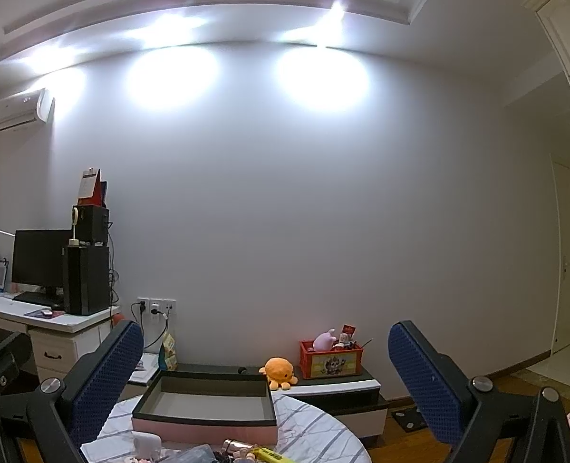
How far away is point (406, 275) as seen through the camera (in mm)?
1712

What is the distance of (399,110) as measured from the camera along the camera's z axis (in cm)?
181.1

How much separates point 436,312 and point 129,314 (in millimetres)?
1938

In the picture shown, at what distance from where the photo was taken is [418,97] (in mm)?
1843

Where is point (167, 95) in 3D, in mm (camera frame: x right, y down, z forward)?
(-747, -887, 1642)

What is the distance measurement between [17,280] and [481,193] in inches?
129.22

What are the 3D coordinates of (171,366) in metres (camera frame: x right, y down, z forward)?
(-0.598, 0.721, 1.363)

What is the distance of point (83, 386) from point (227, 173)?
1.639 meters

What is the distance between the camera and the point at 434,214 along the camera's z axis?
177.4 centimetres

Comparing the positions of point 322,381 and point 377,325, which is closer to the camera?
point 322,381

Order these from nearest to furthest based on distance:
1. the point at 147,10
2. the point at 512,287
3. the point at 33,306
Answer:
1. the point at 33,306
2. the point at 147,10
3. the point at 512,287

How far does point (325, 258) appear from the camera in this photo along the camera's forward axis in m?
1.660

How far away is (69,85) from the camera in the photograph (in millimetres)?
1579

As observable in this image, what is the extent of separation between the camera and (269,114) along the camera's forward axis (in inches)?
66.88

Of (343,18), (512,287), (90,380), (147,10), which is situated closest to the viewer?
(90,380)

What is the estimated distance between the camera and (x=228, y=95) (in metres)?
1.683

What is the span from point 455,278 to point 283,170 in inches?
53.83

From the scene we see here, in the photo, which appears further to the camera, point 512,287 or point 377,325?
point 512,287

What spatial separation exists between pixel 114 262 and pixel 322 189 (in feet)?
4.266

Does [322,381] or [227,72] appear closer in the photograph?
[322,381]

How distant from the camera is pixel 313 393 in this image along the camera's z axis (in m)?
1.227

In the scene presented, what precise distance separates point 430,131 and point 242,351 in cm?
191.2

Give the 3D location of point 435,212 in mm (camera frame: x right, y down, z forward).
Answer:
(1010, -133, 1776)
